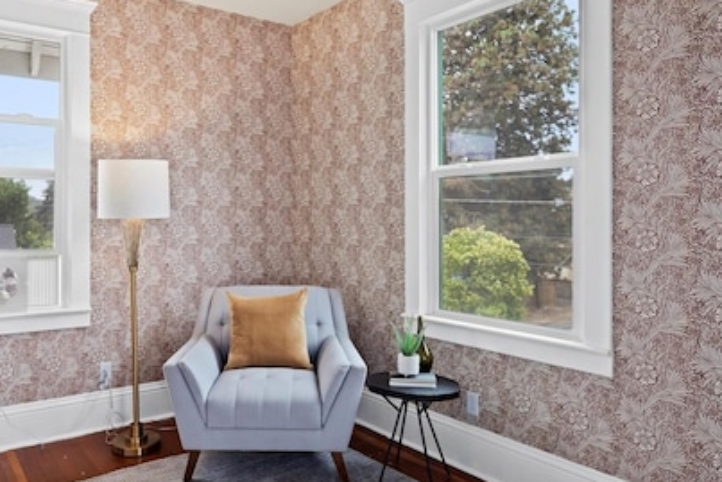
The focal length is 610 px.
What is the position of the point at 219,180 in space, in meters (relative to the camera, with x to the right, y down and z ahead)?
(-0.92, -0.39, 3.86)

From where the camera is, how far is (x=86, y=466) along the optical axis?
2.83m

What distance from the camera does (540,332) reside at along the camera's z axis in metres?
2.83

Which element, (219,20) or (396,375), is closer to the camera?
(396,375)

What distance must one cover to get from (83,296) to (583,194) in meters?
2.59

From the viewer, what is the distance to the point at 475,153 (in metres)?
3.12

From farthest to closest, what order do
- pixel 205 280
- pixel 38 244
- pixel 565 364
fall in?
pixel 205 280 → pixel 38 244 → pixel 565 364

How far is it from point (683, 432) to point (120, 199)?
8.63 feet

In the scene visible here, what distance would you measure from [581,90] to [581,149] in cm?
24

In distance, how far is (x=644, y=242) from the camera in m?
2.44

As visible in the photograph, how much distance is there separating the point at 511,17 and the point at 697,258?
138 cm

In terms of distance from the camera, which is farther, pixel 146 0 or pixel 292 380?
pixel 146 0

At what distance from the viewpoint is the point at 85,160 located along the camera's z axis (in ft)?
10.8

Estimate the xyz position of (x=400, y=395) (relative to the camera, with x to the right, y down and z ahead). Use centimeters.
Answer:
(17, 68, 268)

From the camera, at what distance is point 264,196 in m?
4.08

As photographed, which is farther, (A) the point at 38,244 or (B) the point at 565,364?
(A) the point at 38,244

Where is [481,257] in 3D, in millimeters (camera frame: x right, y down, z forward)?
(576, 85, 3104)

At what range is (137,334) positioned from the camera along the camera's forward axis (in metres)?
3.22

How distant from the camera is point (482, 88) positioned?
3.10 meters

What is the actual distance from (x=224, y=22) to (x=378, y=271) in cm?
188

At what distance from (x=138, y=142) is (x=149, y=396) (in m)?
1.54

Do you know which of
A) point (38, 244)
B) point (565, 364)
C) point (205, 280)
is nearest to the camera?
point (565, 364)

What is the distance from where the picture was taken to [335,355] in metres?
2.90
